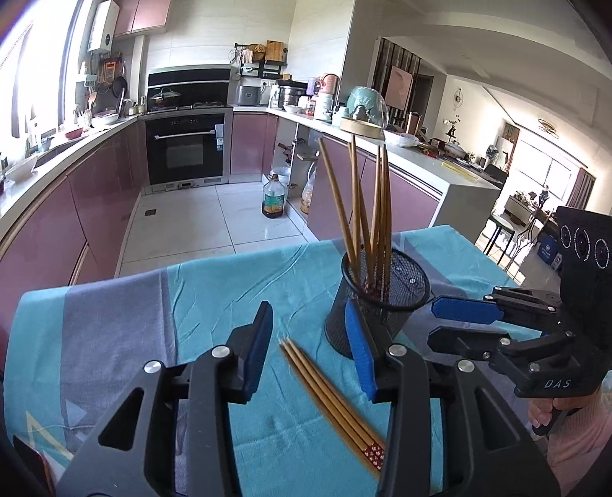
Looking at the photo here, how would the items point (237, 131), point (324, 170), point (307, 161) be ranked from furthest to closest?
1. point (237, 131)
2. point (307, 161)
3. point (324, 170)

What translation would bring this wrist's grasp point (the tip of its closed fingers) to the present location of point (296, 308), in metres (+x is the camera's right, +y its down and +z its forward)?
(-0.013, 0.038, 0.143)

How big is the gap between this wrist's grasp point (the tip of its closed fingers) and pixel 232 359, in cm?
6.2

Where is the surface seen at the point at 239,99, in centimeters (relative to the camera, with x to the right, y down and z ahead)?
(-64.7, -138.3, 183.3)

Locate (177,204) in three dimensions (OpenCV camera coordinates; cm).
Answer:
(-112.5, -36.3, 179.0)

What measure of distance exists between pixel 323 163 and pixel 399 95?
2817mm

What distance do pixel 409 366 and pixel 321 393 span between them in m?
0.16

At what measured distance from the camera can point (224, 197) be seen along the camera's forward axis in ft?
6.58

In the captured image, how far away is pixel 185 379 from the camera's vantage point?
6.6 cm

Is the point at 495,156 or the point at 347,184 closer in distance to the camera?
the point at 347,184

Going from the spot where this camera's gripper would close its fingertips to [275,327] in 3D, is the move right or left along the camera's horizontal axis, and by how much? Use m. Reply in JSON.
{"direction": "left", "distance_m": 0.035}

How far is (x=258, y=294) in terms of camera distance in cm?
28.0

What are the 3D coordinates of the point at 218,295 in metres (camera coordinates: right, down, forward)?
(-0.106, 0.058, 0.262)

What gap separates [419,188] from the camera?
0.74 m

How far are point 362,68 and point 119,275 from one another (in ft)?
7.22

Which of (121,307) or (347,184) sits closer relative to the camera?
(121,307)

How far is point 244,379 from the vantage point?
0.07 metres

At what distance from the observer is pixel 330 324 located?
246 millimetres

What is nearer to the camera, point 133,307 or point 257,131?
point 133,307

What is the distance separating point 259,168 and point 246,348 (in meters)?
2.41

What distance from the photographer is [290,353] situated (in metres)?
0.22

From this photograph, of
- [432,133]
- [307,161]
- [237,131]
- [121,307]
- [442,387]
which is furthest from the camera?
[432,133]

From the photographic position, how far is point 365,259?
8.54 inches

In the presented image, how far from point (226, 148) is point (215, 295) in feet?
6.91

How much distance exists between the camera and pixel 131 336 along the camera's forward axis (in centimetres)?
18.8

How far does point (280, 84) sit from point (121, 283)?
2.05 meters

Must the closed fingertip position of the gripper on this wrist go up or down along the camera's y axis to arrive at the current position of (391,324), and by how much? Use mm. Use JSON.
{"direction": "down", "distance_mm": 31}
